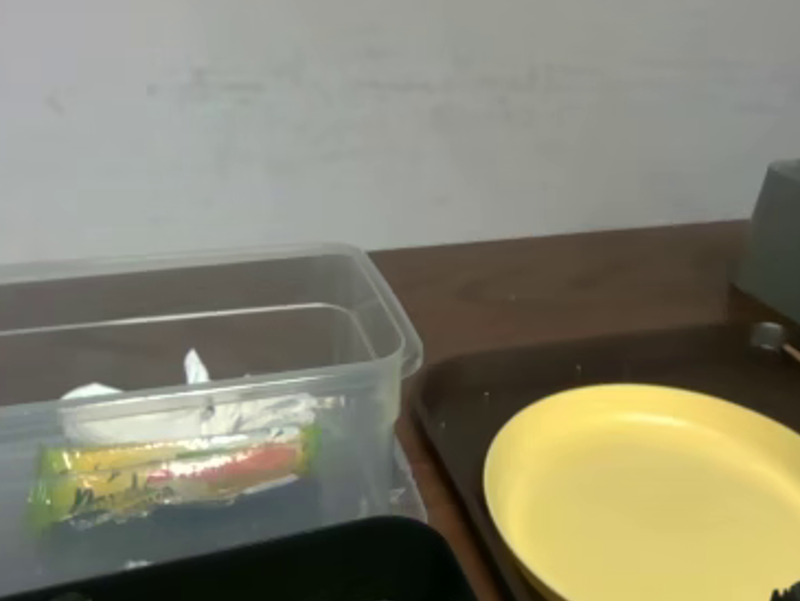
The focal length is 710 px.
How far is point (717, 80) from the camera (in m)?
0.651
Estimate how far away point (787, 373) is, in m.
0.473
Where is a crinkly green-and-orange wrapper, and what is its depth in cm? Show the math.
Position in the image: (104, 483)
Endpoints: (34, 489), (309, 466)
Apparent size = √((309 - 34)² + (489 - 466)²) = 276 px
Real size ≈ 9.8 cm
Depth = focal length × real size / apparent size = 710 × 9.8 / 276 = 25.2 cm
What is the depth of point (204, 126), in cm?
52.8
